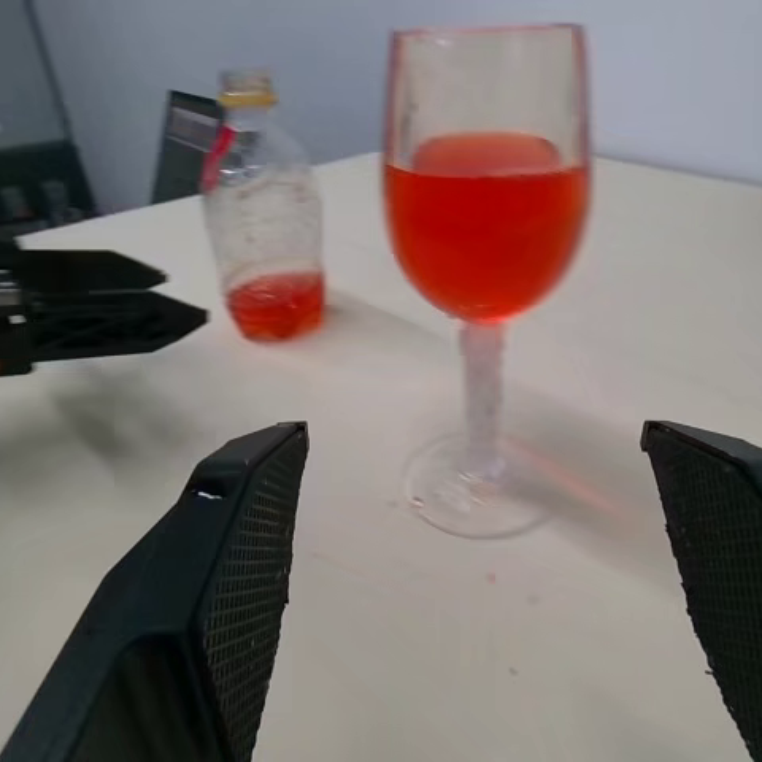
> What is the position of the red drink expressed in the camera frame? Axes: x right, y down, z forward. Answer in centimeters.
(2.1, -5.1, 18.1)
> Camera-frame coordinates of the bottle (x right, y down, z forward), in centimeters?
(-8.8, -10.5, 35.6)
